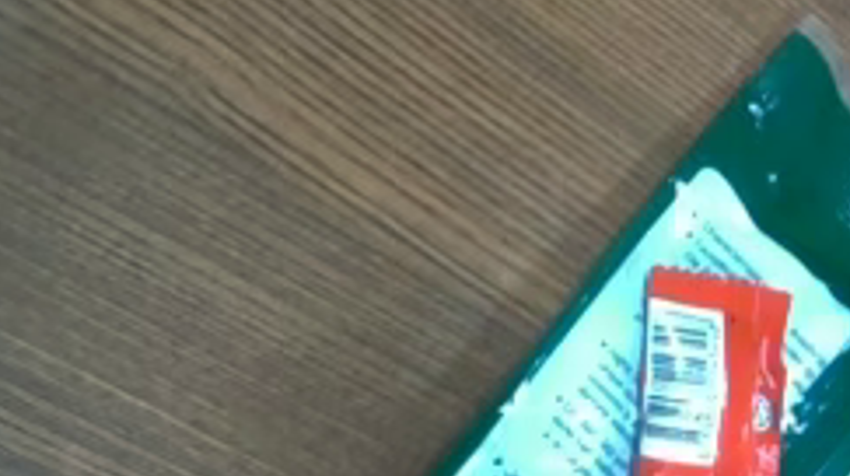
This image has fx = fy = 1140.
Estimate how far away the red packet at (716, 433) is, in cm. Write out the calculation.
Actual span ~ 2.8 cm
Edges: (642, 427), (778, 439)
Span in pixels = sqrt((778 - 642)**2 + (439 - 427)**2) = 137 px
Depth = focal length * actual span / span in pixels = 1140 * 2.8 / 137 = 23.3 cm
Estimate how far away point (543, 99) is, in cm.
24.6
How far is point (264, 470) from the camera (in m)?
0.24
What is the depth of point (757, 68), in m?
0.26
